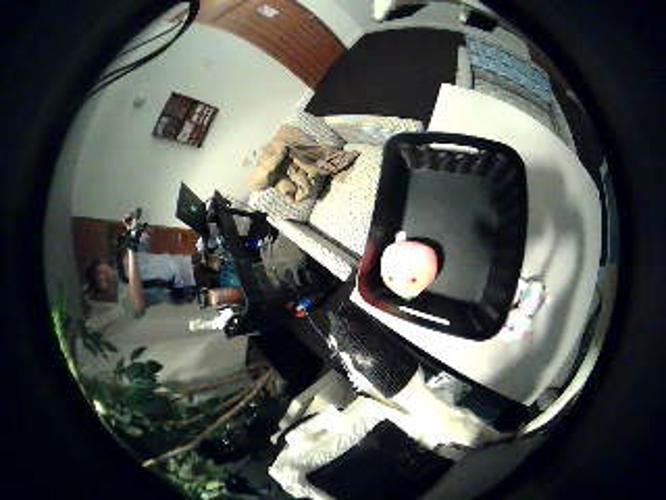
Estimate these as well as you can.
In the real scene, the point at column 331, row 117 and the point at column 265, row 361 are separated by 188.6 centimeters, point to point.
The estimated depth of the point at column 331, row 209 from the camera is 94.2 centimeters.
Of the point at column 331, row 117 and the point at column 408, row 292, the camera is closer to the point at column 408, row 292.
Measured from the camera, the point at column 383, row 215 is 33.1 centimeters away.
The nearer to the camera, of the point at column 325, row 138 and the point at column 265, row 361, is the point at column 325, row 138.
